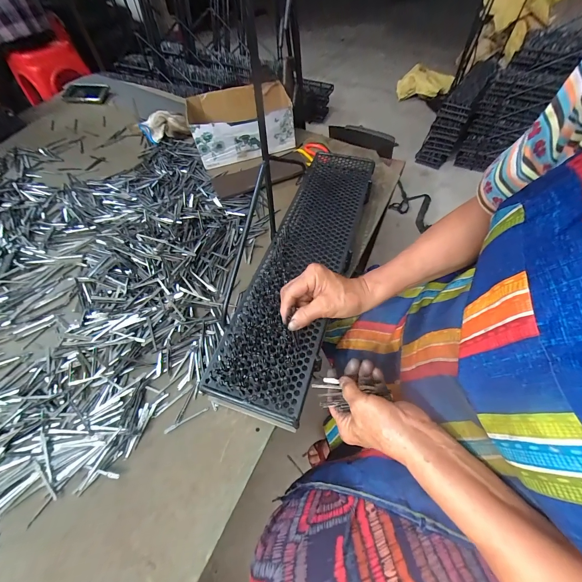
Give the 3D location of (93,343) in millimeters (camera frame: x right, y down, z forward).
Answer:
(-351, 93, 486)

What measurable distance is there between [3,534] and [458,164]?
6.632 ft

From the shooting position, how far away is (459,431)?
281mm

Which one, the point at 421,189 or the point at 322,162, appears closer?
the point at 322,162

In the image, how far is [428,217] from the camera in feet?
4.454

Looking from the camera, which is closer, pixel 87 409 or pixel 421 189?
pixel 87 409

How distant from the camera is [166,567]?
0.330 metres

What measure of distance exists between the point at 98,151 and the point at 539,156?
1107 millimetres

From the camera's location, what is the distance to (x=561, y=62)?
1148 millimetres

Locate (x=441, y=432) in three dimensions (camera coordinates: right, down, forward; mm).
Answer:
(149, 140, 270)

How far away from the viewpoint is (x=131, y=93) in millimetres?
1112

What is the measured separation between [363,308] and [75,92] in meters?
1.521

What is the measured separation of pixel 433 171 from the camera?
1549 mm

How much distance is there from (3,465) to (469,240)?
0.706 meters

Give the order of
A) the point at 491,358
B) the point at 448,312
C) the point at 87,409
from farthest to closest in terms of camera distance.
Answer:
the point at 87,409 → the point at 448,312 → the point at 491,358

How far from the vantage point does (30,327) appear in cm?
52.1

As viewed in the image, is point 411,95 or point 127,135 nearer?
point 127,135

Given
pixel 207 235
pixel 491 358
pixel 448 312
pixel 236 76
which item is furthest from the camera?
pixel 236 76

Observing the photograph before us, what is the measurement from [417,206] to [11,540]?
167.3 centimetres

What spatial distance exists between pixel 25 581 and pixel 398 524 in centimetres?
44.6

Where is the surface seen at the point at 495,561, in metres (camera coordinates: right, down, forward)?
(0.162, 0.214, 0.217)

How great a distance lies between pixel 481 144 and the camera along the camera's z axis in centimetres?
142.2

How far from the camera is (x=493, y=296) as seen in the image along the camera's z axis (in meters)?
0.232
